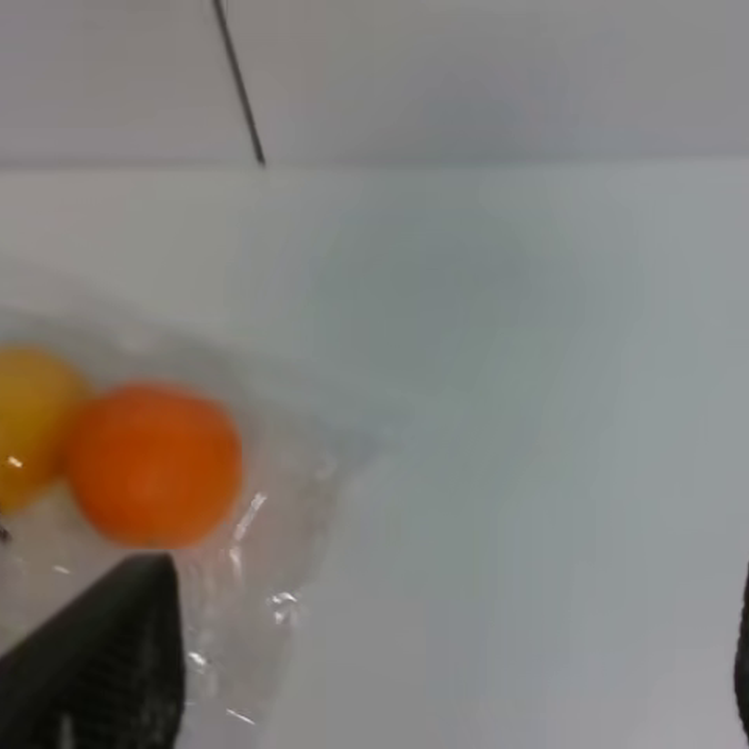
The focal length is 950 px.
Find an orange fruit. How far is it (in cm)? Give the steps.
Location: (153, 451)
Opposite edges: (66, 465), (241, 465)
Span in pixels = 241 - 66 = 175 px
True span ≈ 7.7 cm
Distance from the camera = focal length × true span / span in pixels = 950 × 7.7 / 175 = 41.8 cm
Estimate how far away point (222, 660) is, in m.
0.439
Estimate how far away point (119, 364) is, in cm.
51.7
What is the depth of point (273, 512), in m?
0.473
